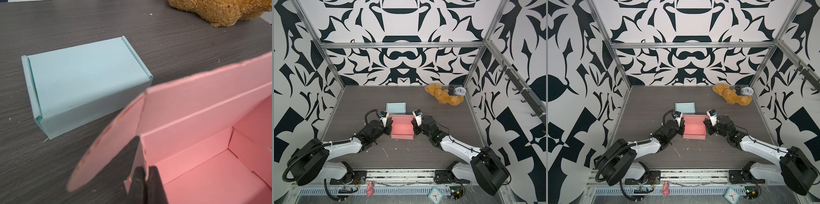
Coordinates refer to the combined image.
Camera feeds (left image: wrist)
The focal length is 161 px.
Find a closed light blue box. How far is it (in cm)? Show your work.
Pixel: (83, 77)
Endpoints: (30, 99), (150, 73)
Span in the image = √((150 − 30)² + (99 − 73)²) = 123 px
Physical span ≈ 15.4 cm
Depth = focal length × physical span ÷ span in the image = 161 × 15.4 ÷ 123 = 20.2 cm
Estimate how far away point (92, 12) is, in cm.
39.2
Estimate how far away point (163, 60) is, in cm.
32.9
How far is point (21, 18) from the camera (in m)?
0.34
